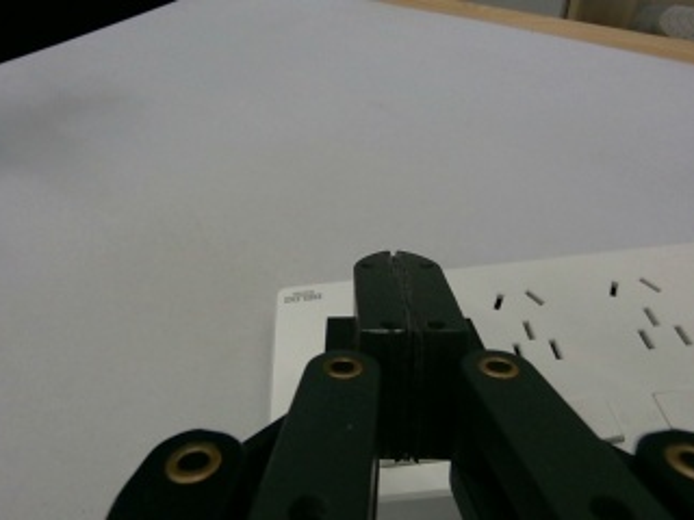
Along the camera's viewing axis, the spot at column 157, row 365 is 0.200 metres out.
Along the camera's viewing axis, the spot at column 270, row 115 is 0.346 metres out.
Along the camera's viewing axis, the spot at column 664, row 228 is 0.227 metres out.
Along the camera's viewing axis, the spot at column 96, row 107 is 0.385 metres out.
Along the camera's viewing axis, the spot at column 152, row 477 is 0.054 metres out.
